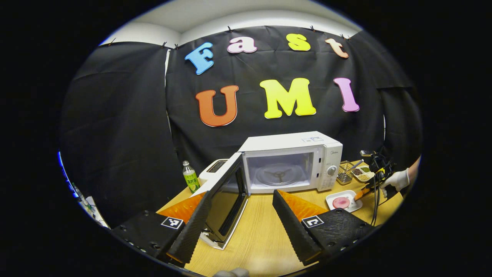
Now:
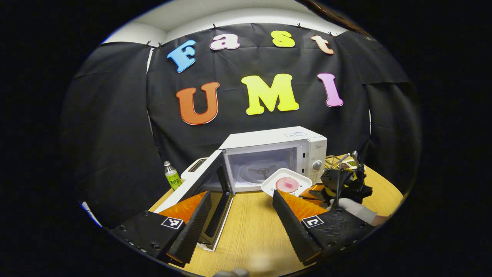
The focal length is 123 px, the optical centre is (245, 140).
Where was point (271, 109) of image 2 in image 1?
[289, 113]
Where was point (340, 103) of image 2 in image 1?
[356, 108]
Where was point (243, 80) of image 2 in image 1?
[261, 84]
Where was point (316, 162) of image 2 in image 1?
[331, 167]
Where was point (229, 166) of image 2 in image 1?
[247, 168]
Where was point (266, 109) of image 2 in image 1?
[284, 113]
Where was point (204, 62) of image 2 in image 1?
[222, 64]
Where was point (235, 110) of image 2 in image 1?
[253, 113]
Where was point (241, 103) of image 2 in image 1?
[259, 106]
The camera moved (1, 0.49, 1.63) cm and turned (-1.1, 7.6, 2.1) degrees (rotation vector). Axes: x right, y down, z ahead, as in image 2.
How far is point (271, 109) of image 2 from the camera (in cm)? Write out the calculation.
Same point in image 1: (289, 113)
Lens distortion: too large to triangulate
Depth ~ 73.3 cm
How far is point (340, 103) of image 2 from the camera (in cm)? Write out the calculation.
Same point in image 1: (356, 108)
Lens distortion: too large to triangulate
Depth ~ 66.3 cm
